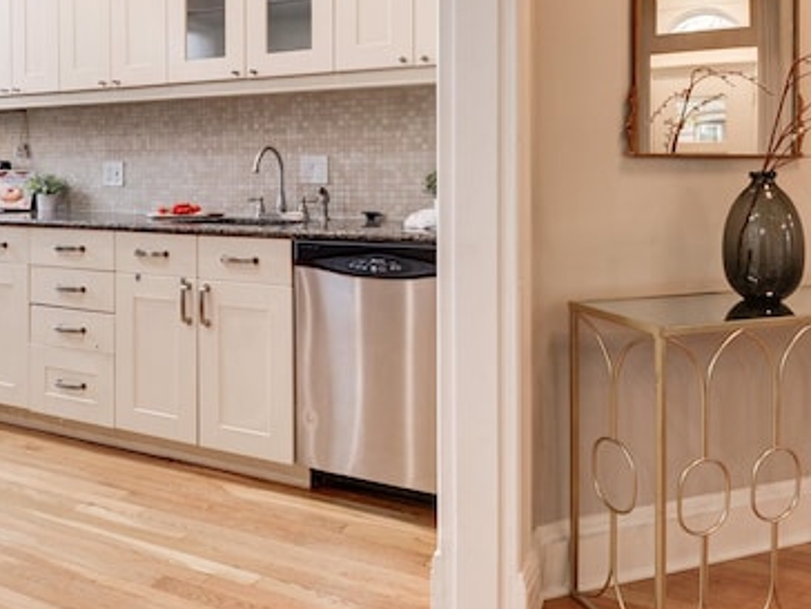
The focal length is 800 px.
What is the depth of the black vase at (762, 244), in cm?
192.2
